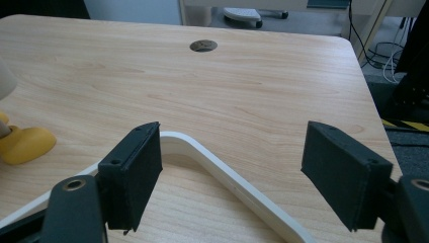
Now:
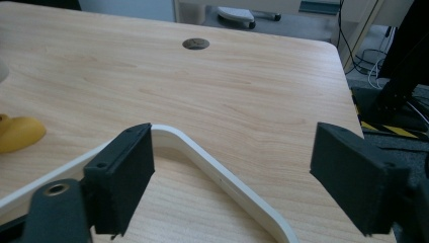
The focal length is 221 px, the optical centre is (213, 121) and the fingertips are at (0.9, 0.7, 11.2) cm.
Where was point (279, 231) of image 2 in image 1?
[299, 242]
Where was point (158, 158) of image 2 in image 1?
[168, 165]
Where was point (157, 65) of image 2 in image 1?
[165, 69]
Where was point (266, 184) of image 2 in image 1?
[284, 191]
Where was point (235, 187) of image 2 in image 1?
[250, 195]
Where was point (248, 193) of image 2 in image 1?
[264, 202]
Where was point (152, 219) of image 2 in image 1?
[164, 231]
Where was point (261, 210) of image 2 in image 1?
[279, 219]
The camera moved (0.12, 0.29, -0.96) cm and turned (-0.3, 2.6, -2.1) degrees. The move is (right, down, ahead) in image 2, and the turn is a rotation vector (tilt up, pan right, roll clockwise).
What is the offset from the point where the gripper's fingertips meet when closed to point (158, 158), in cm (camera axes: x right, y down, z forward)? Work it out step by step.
Same point in image 1: (168, 165)
Lens distortion: small
With the camera's turn undone = (168, 165) rotated by (0.3, -2.6, 2.1) degrees = (156, 162)
Parallax in y = 162 - 158 = 4 px, too small to triangulate
Depth ≈ 21.7 cm
Right of the camera = (x - centre x) × depth / focal length = (158 - 213) × 21.7 / 221 = -5.4 cm
Down from the camera = (y - centre y) × depth / focal length = (158 - 121) × 21.7 / 221 = 3.6 cm
From the fingertips = (right, down, depth) - fingertips = (-5.4, 3.6, 21.7) - (0.9, 0.7, 11.2) = (-6.3, 2.9, 10.5) cm
Is that point where the fingertips would close? no
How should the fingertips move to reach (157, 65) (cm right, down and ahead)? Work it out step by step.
Same point in image 1: (165, 69)
Lens distortion: small
With the camera's turn undone = (165, 69) rotated by (0.3, -2.6, 2.1) degrees = (156, 65)
Parallax in x = 156 - 157 = -1 px, too small to triangulate
Depth ≈ 34.5 cm
Right of the camera ≈ -8.9 cm
Down from the camera ≈ -8.8 cm
From the fingertips = (right, down, depth) - fingertips = (-8.9, -8.8, 34.5) - (0.9, 0.7, 11.2) = (-9.8, -9.5, 23.3) cm
Is that point where the fingertips would close? no
